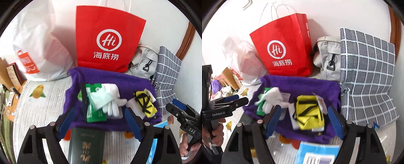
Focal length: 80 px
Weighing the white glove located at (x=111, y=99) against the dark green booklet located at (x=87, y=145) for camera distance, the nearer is the dark green booklet.
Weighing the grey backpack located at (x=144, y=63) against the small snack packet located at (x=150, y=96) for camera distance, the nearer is the small snack packet.
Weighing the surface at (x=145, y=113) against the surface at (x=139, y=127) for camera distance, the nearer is the surface at (x=139, y=127).
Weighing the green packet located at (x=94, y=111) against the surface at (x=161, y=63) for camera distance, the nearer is the green packet located at (x=94, y=111).
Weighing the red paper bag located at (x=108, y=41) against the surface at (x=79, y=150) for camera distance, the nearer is the surface at (x=79, y=150).
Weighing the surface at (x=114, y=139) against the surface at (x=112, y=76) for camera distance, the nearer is the surface at (x=114, y=139).
